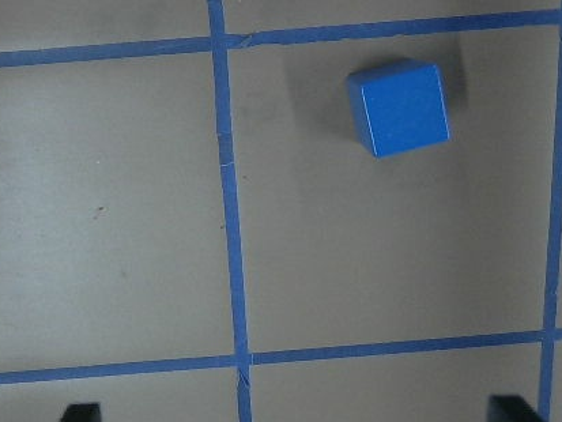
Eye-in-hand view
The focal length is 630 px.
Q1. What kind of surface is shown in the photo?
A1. A plain greyish surface with a taped grid

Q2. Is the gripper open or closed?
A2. It looks open, with dark tips set far apart at the two bottom corners.

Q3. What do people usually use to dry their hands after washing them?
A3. A towel

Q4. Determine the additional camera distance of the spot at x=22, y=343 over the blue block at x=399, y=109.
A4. 80 mm

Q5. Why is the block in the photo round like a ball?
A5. The block isn't round; it has flat faces and straight edges like a cube.

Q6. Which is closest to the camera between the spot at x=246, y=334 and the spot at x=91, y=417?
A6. the spot at x=91, y=417

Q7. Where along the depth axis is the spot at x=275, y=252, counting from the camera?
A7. 469 mm

